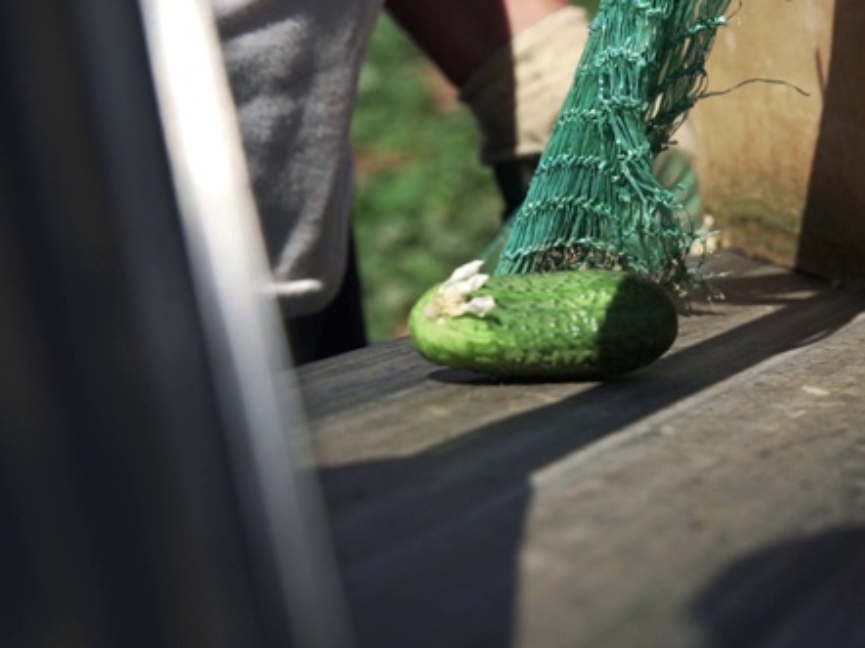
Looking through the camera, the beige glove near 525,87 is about forty-six inches away.
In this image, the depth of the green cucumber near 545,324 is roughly thirty-three inches.
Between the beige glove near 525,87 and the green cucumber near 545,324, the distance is fourteen inches.
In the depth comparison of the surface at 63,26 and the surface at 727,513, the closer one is the surface at 63,26.
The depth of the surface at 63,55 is twenty-one inches.
